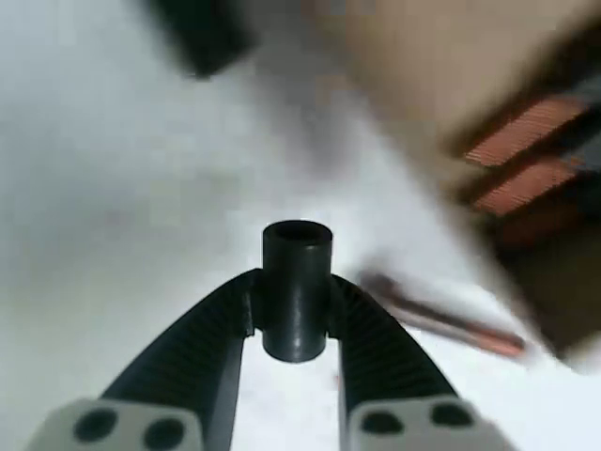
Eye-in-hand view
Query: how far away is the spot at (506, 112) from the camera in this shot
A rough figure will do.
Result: 5 inches
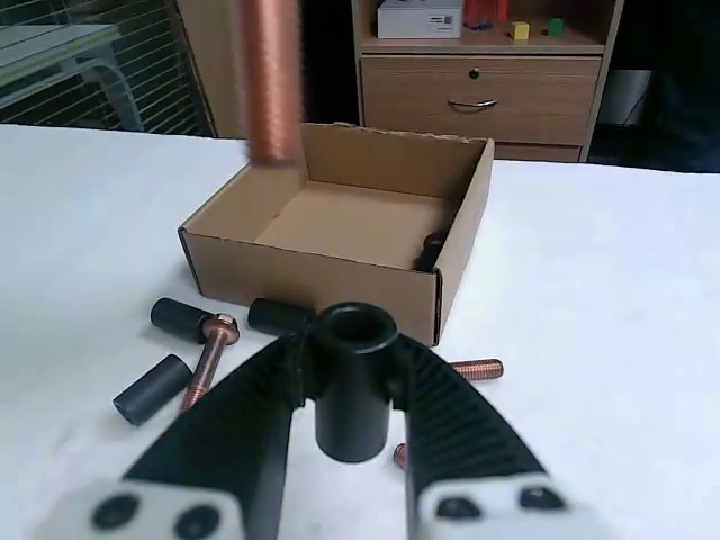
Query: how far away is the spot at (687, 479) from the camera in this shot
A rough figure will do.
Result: 9 inches
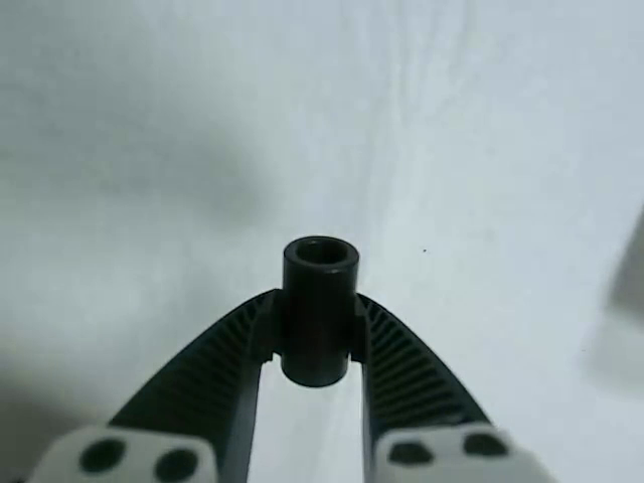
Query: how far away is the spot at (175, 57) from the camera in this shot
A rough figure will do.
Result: 6 inches
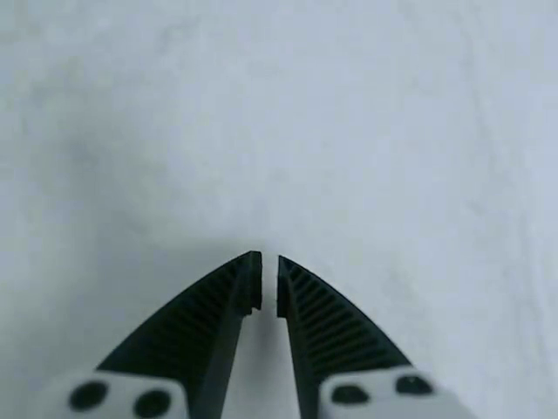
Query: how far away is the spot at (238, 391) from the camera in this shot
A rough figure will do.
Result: 6 inches
